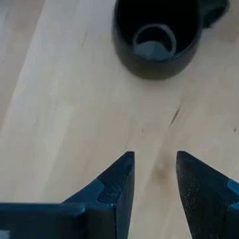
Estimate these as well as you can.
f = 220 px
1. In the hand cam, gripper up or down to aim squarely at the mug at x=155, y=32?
Up
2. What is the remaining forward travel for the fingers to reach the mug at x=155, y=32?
23.3cm
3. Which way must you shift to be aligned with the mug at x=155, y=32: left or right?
Right
